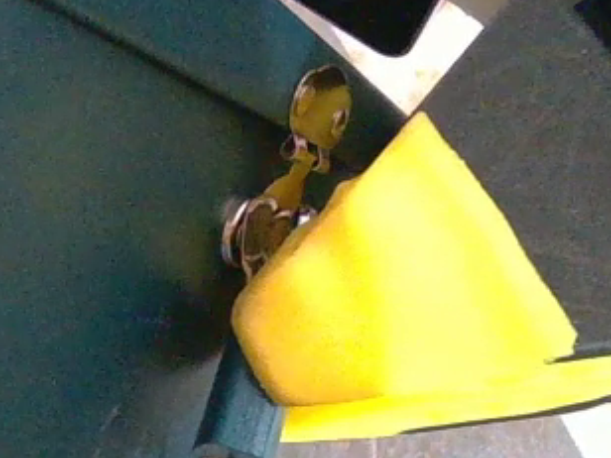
Camera-wise, pixel (x=469, y=314) or pixel (x=479, y=8), which is closer?
Answer:
pixel (x=469, y=314)
Camera-wise, pixel (x=455, y=443) or the brass lock cylinder @ (x=254, y=234), which is closer?
Answer:
the brass lock cylinder @ (x=254, y=234)
What's the depth of pixel (x=385, y=353) in this frame? A rough figure will do.
Answer:
roughly 10 centimetres
